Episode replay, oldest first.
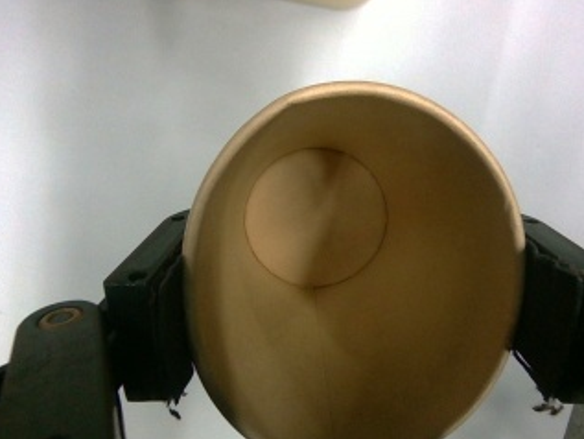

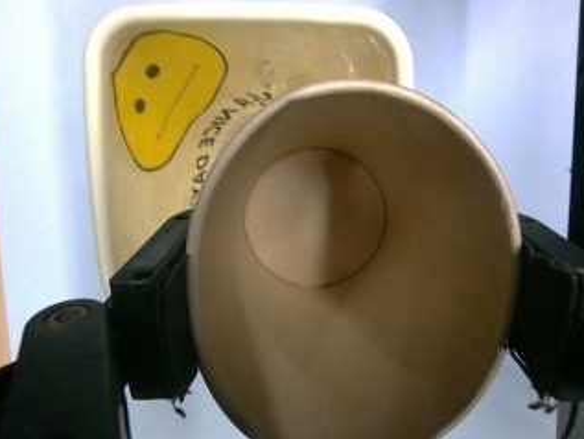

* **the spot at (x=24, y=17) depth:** 338 mm
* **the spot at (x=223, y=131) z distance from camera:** 275 mm
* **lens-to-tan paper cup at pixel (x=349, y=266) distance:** 146 mm
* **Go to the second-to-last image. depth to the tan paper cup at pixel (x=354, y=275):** 145 mm
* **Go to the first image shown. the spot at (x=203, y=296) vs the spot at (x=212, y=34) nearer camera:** the spot at (x=203, y=296)
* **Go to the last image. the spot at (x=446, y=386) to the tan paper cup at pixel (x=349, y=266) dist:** 69 mm
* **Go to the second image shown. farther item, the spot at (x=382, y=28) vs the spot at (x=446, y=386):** the spot at (x=382, y=28)
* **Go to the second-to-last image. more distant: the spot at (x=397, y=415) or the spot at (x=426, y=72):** the spot at (x=426, y=72)
